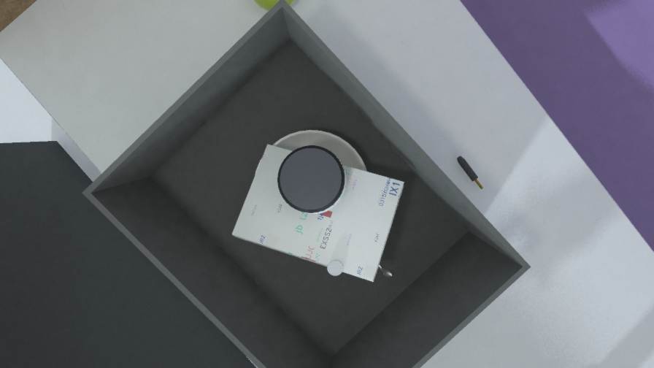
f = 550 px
Taking depth into account, the can at (312, 179) and the coin at (335, 267) are 4 inches apart.
Measured in 3D, the distance from the book at (325, 231) to the plug at (468, 170) is 10 inches.
In the depth comparison of the surface at (122, 316) and the coin at (335, 267), the closer one is the coin at (335, 267).
From where the picture was taken, the surface at (352, 247) is about 27 inches away.
